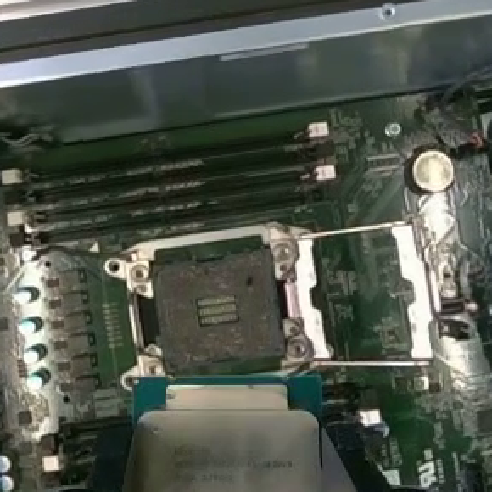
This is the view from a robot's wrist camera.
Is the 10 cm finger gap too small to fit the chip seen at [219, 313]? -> No.
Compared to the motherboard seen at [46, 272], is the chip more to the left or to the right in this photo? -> right
